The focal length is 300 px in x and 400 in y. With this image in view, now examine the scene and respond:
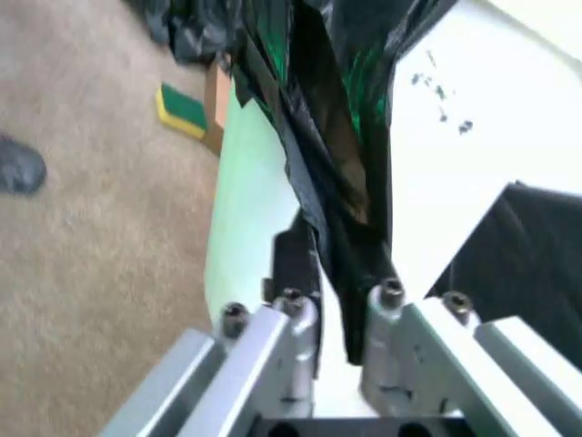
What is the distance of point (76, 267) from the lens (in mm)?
404

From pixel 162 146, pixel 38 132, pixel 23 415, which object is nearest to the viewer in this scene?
pixel 23 415

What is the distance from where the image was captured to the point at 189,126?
2.223 ft

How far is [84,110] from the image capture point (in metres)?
0.510

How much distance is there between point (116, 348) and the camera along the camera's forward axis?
403mm

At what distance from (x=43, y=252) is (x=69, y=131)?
0.170 metres

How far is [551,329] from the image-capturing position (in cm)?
32.0

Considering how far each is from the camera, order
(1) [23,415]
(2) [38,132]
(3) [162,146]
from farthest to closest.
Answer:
(3) [162,146] → (2) [38,132] → (1) [23,415]

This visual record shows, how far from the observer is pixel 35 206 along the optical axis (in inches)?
15.51

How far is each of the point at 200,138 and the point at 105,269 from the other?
1.128ft

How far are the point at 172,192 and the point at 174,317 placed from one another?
0.190 m

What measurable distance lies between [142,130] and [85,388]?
1.205 ft

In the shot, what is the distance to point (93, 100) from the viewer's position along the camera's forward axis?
0.531 meters

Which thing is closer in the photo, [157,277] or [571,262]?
[571,262]

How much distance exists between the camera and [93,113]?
1.706 feet

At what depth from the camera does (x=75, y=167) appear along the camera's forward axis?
45.8 cm

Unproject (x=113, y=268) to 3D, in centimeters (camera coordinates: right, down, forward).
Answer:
(-26.0, 5.3, 44.2)

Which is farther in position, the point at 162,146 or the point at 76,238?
the point at 162,146

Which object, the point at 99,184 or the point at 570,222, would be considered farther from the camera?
the point at 99,184

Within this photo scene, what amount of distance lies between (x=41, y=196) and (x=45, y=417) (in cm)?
21.6

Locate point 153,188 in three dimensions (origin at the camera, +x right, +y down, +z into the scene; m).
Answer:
(-0.248, -0.046, 0.551)

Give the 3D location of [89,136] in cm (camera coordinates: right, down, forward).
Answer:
(-33.3, -10.7, 49.7)
